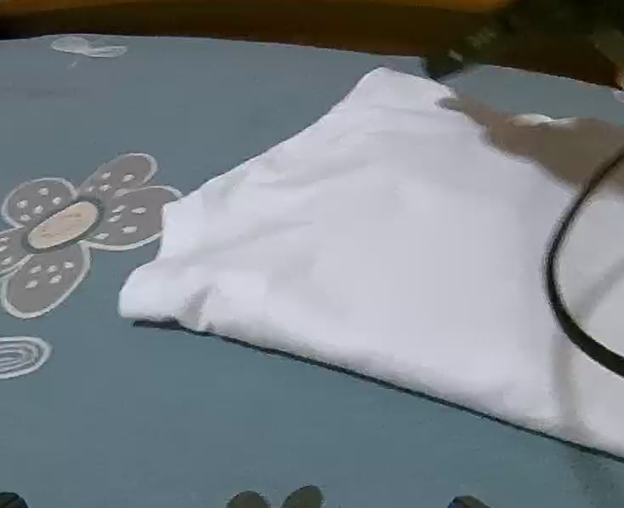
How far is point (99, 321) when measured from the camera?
1.022 ft

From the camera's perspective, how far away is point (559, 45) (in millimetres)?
502

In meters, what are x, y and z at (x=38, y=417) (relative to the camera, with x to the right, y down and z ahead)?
(-0.127, 0.074, 0.262)

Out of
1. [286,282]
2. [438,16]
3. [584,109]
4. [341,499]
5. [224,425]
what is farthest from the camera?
[438,16]

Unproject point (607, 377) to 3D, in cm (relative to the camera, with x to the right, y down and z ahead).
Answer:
(13.1, 5.0, 24.7)

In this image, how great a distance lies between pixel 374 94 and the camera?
428 mm

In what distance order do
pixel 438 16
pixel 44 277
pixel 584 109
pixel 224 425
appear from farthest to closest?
pixel 438 16
pixel 584 109
pixel 44 277
pixel 224 425

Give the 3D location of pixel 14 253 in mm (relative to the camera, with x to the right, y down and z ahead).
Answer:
(-188, -4, 366)

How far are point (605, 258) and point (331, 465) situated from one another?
0.179 metres

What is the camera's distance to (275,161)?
388 mm

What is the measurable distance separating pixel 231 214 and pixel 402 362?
0.138 meters

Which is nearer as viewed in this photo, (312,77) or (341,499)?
(341,499)

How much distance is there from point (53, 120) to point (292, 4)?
0.831ft

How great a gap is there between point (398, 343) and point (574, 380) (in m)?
0.080

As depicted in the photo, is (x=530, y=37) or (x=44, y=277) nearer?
(x=530, y=37)

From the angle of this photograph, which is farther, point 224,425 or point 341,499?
point 224,425

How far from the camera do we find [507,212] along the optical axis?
32.4 centimetres

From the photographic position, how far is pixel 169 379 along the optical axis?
0.278 metres

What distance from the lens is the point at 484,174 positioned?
0.349m

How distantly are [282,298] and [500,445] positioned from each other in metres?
0.117

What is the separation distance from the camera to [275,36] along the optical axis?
61.5cm

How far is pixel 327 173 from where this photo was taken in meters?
0.363
